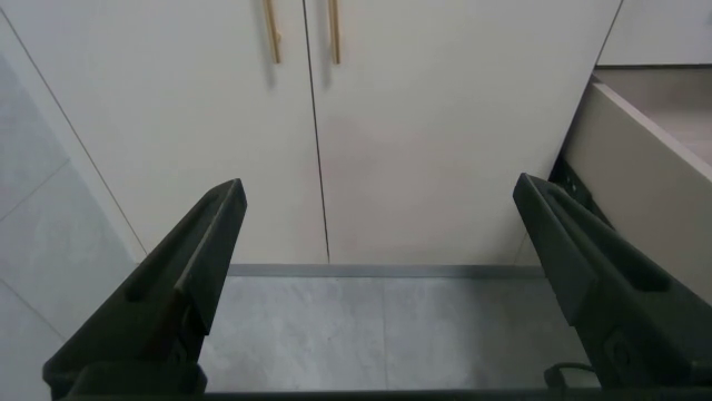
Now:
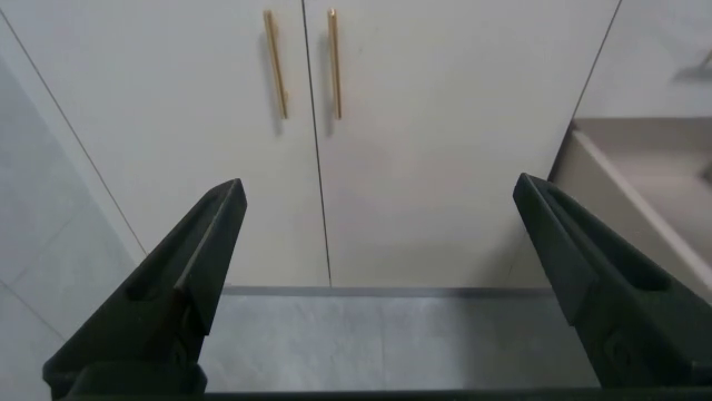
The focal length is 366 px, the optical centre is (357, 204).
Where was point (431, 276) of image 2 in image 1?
[435, 253]
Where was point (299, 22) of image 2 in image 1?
out of view
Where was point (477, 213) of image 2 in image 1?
[487, 179]
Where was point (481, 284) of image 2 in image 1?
[489, 262]
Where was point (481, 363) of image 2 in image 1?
[489, 345]
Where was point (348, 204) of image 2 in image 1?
[347, 169]
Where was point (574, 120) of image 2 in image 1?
[595, 74]
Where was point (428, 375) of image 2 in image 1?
[433, 358]
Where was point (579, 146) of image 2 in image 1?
[601, 97]
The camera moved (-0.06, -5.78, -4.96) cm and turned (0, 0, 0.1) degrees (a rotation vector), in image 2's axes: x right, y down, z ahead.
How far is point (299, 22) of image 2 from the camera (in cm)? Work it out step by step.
Match in image 1: out of view, so can't triangulate
Depth by eye ≈ 45.4 cm
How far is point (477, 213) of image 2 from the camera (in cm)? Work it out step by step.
Match in image 1: (487, 179)
Lens distortion: small
With the camera's turn undone = (487, 179) rotated by (0, 0, -0.1) degrees = (487, 179)
Disparity in y = 179 − 213 = -34 px
Pixels from centre = 179 − 204 = -25 px
Depth = (focal length × move down − pixels from centre × move ahead) / disparity = (366 × (-5.78) − (-25) × (-4.96)) / (-34) = (-2115.48 − 124) / (-34) = -2239.48 / (-34) = 65.9 cm
